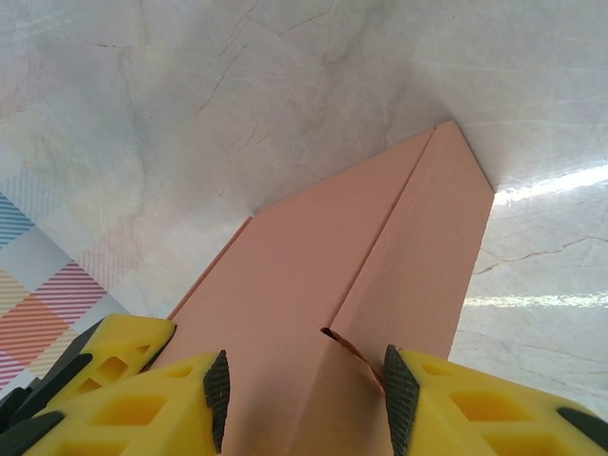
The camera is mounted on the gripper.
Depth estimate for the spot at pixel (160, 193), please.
31.3cm
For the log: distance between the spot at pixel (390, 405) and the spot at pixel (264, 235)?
13.2cm
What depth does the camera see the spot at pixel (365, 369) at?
9.5cm
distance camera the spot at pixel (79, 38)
23.3cm
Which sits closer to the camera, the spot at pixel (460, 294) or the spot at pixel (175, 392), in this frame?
The spot at pixel (175, 392)
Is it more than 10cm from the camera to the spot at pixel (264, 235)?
Yes
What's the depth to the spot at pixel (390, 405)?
8.5cm
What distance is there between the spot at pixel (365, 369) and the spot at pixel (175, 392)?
4.8cm
